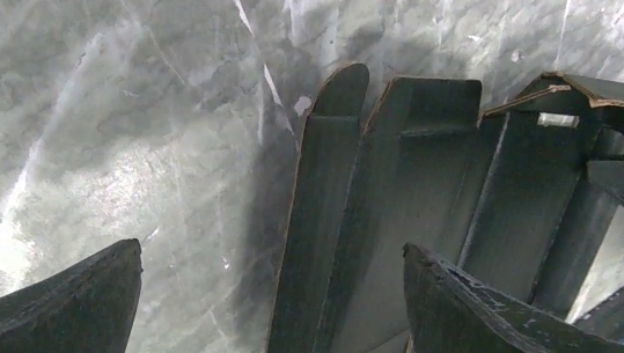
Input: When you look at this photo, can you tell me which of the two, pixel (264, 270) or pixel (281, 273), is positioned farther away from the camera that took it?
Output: pixel (264, 270)
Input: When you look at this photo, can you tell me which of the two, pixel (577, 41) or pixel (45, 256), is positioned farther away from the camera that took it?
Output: pixel (577, 41)
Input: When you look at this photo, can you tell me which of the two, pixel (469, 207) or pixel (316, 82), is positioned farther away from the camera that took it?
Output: pixel (469, 207)
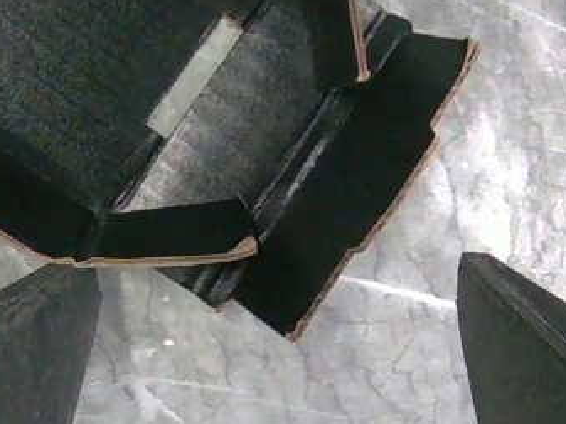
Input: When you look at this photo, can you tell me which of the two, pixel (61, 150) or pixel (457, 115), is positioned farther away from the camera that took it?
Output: pixel (457, 115)
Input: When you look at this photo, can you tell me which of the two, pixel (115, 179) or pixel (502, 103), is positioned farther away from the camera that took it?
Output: pixel (502, 103)
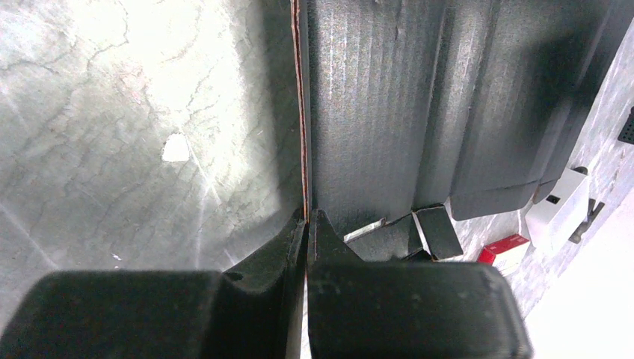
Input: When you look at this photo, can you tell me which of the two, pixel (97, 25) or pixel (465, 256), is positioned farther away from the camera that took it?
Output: pixel (465, 256)
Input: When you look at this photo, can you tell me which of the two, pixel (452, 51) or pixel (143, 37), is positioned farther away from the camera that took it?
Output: pixel (452, 51)
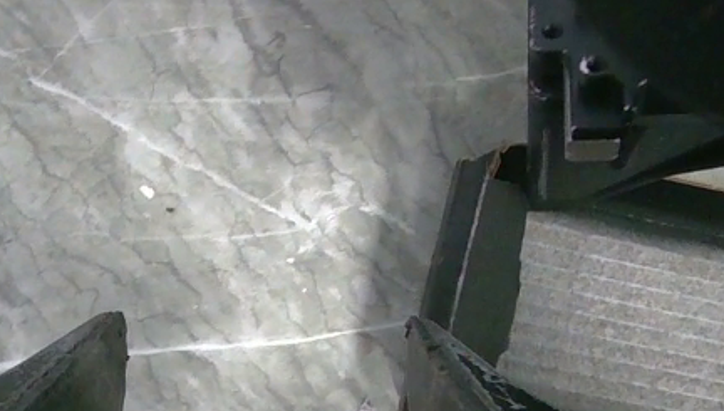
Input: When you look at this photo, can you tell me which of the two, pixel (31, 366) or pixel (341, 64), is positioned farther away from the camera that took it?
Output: pixel (341, 64)
